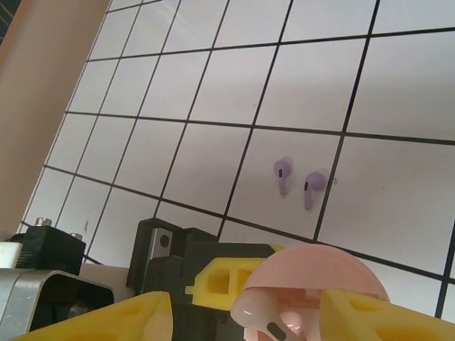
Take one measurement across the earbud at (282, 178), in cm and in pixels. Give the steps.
Real size: about 3.8 cm
Opposite edges: (282, 157), (282, 195)
Size in the image = 195 - 157 = 38 px
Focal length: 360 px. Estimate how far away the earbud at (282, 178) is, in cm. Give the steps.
Depth = focal length * real size / size in the image = 360 * 3.8 / 38 = 36.0 cm
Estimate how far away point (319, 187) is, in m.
0.314
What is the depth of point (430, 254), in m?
0.253
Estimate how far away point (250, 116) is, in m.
0.385
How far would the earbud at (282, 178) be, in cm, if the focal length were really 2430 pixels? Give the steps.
Depth = focal length * real size / size in the image = 2430 * 3.8 / 38 = 243.0 cm
